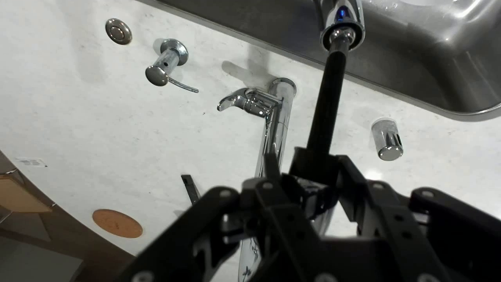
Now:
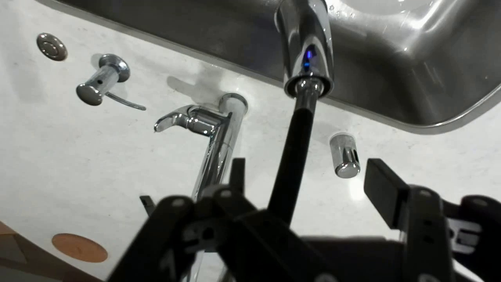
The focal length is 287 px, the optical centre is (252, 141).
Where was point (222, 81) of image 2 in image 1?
[274, 66]
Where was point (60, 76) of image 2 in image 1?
[123, 59]
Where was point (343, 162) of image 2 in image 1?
[387, 145]
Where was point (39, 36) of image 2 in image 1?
[108, 21]
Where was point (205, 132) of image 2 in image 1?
[260, 113]
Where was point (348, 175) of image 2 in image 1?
[391, 158]
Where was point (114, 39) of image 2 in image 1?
[178, 25]
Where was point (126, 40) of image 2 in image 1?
[188, 26]
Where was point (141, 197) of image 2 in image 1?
[183, 176]
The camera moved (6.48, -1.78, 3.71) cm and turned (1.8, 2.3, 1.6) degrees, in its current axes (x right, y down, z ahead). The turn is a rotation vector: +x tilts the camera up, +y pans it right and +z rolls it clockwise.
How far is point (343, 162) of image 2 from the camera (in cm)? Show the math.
Same point in image 1: (387, 145)
Lens distortion: small
Corrected for the turn = (387, 145) rotated by (-1.8, -2.3, -1.6) degrees = (373, 150)
Disparity in x = 373 - 343 = 30 px
Pixels from centre = 373 - 252 = 121 px
Depth = (focal length × move right - pixels from centre × move ahead) / disparity = (287 × 6.48 - 121 × 3.71) / 30 = (1859.76 - 448.91) / 30 = 1410.85 / 30 = 47.0 cm
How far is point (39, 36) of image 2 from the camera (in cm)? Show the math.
Same point in image 1: (108, 21)
Lens distortion: small
Corrected for the turn = (108, 21) rotated by (-1.8, -2.3, -1.6) degrees = (92, 33)
Disparity in x = 92 - 39 = 53 px
Pixels from centre = 92 - 252 = -160 px
Depth = (focal length × move right - pixels from centre × move ahead) / disparity = (287 × 6.48 - (-160) × 3.71) / 53 = (1859.76 - (-593.6)) / 53 = 2453.36 / 53 = 46.3 cm
